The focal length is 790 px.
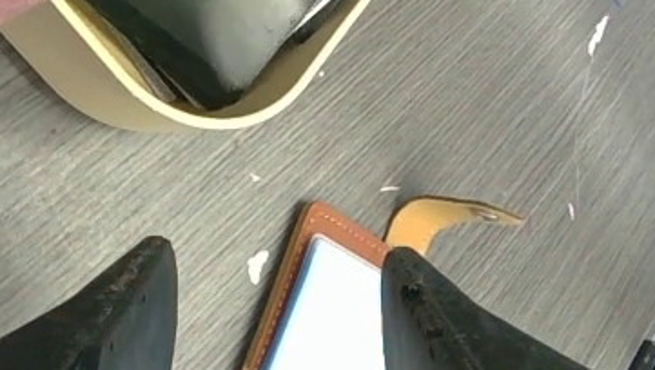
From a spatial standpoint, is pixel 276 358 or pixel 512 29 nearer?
pixel 276 358

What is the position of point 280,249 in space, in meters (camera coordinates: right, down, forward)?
(-0.015, 0.020, 0.249)

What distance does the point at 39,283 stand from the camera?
0.639 ft

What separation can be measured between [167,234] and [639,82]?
0.29 meters

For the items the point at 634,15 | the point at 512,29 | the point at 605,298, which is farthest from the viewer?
the point at 634,15

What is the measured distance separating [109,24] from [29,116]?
31mm

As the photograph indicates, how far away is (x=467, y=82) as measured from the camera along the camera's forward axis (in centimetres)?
31.5

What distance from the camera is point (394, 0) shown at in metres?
0.29

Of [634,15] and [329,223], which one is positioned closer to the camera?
[329,223]

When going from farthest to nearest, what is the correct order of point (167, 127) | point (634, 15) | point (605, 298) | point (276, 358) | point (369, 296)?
point (634, 15)
point (605, 298)
point (369, 296)
point (276, 358)
point (167, 127)

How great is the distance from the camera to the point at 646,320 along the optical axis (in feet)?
1.37

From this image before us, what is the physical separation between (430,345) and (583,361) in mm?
306

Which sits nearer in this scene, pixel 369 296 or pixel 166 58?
pixel 166 58

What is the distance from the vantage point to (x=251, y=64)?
0.20 m

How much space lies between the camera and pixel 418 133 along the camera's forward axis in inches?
11.58

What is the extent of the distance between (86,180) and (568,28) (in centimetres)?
25.1

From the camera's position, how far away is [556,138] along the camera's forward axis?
1.178ft

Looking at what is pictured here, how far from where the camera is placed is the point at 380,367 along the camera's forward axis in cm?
26.3

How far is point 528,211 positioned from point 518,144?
0.03 m

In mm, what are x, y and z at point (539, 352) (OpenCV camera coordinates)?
(24, 19, 91)

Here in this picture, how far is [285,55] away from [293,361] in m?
0.09

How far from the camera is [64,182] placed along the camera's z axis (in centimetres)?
19.9

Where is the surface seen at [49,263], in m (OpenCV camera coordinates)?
(-0.071, 0.020, 0.197)
